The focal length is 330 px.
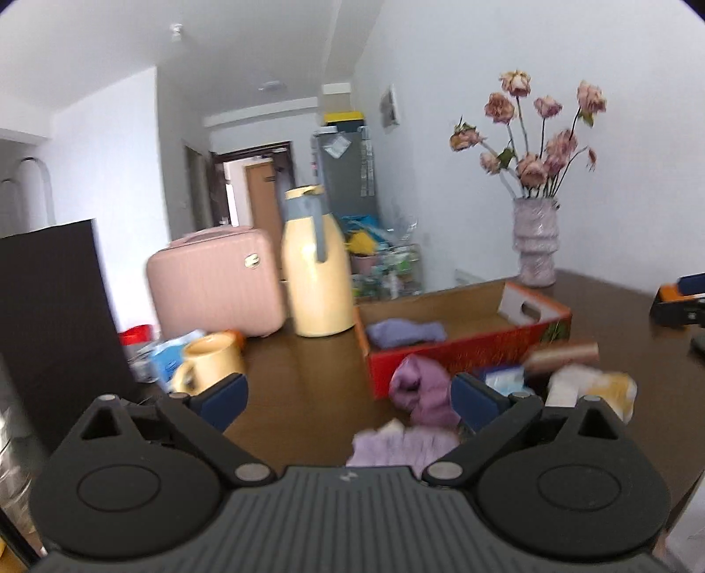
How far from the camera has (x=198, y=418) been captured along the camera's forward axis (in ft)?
0.251

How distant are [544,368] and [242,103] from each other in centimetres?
466.9

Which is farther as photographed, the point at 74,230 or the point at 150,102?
the point at 150,102

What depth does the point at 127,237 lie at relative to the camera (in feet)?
8.054

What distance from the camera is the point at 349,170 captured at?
3161mm

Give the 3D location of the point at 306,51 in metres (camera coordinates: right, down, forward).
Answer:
(-0.437, -2.461, 2.656)

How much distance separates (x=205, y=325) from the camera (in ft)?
2.229

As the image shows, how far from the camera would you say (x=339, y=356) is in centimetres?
59.2

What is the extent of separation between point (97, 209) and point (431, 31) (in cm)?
304.2

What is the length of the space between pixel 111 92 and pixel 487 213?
3.380m

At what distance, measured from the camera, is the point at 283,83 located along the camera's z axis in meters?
3.414

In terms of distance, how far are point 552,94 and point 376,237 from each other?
2.123 meters

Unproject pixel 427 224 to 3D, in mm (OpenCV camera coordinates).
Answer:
(519, -469, 2132)

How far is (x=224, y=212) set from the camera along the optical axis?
423.2 cm

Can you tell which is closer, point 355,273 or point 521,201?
point 521,201

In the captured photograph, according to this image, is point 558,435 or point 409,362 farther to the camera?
point 409,362

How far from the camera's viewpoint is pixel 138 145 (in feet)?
7.498

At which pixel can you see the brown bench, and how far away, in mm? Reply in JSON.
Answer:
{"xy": [308, 379], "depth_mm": 522}
